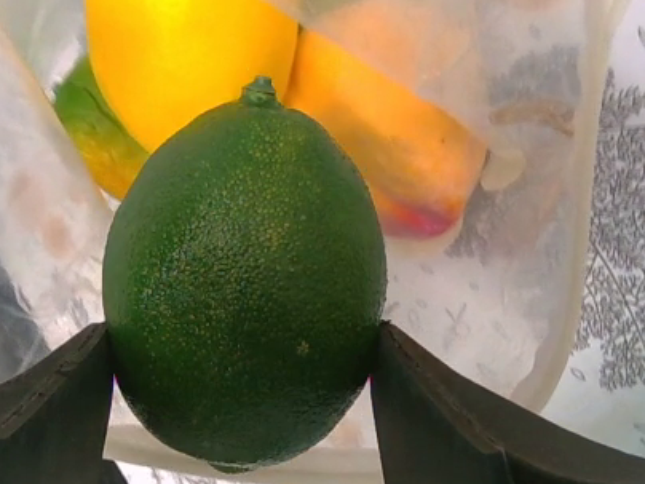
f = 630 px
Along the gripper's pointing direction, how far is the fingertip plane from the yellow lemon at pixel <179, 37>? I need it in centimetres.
Approximately 7.6 cm

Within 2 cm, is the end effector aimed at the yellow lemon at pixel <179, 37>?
No

